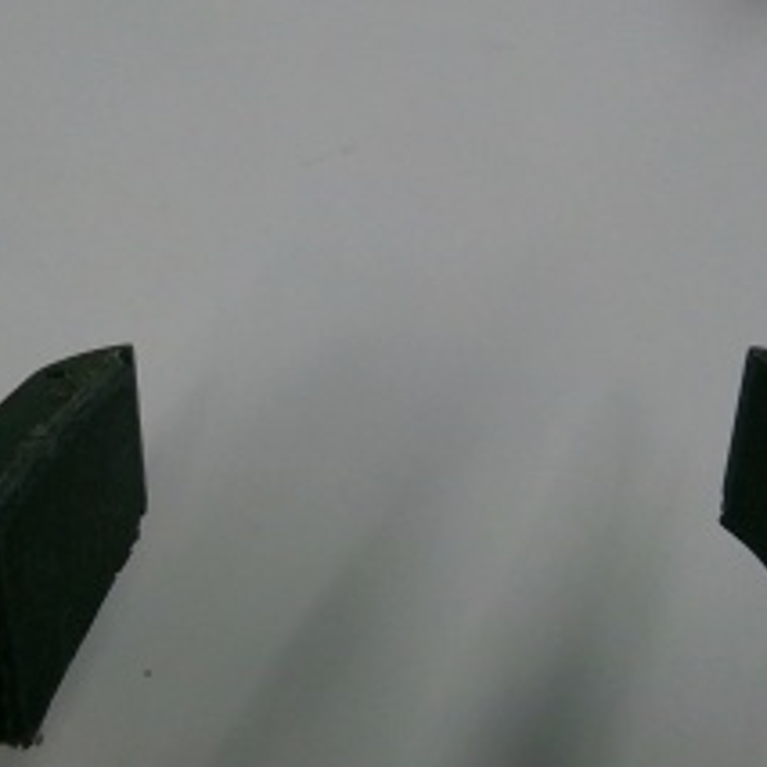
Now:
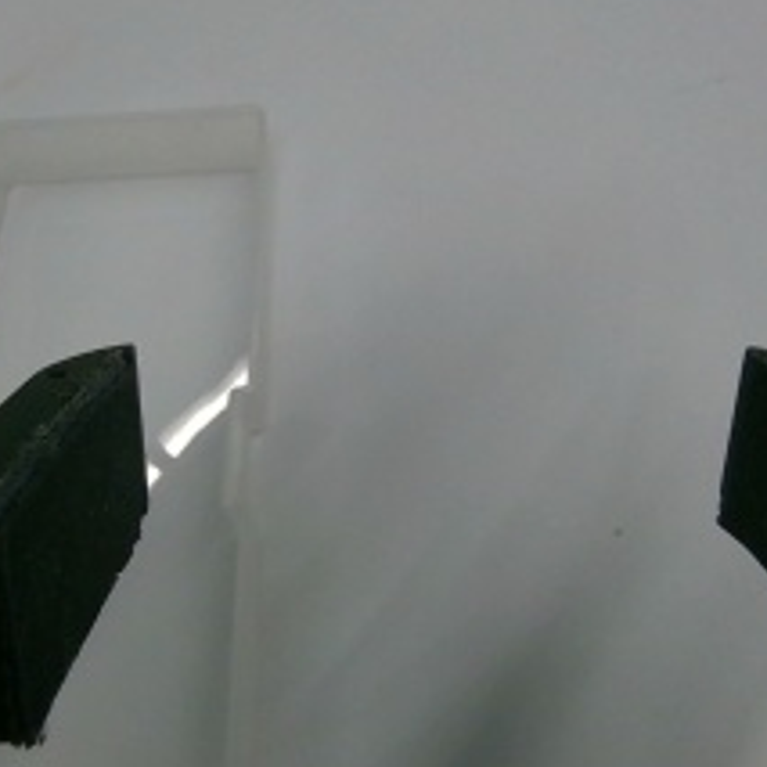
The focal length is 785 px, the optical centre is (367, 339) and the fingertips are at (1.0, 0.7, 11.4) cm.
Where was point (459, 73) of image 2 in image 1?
[62, 160]
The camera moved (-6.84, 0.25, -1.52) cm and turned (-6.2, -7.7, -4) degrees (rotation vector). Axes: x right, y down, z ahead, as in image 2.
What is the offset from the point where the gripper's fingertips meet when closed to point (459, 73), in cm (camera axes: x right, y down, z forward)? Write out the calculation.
Match in image 1: (62, 160)
Lens distortion: small
Without the rotation = (62, 160) rotated by (6.2, 7.7, 4) degrees = (186, 60)
Parallax in x = 186 - 459 = -273 px
Pixels from centre = 186 - 367 = -181 px
Depth = (focal length * move right - pixels from centre * move ahead) / parallax = (785 * (-6.84) - (-181) * (-1.52)) / (-273) = (-5369.4 - 275.12) / (-273) = -5644.52 / (-273) = 20.7 cm
Right of the camera = (x - centre x) * depth / focal length = (459 - 367) * 20.7 / 785 = 2.4 cm
Down from the camera = (y - centre y) * depth / focal length = (73 - 339) * 20.7 / 785 = -7.0 cm
From the fingertips = (right, down, depth) - fingertips = (2.4, -7.0, 20.7) - (1.0, 0.7, 11.4) = (1.4, -7.7, 9.3) cm
Between the fingers? no
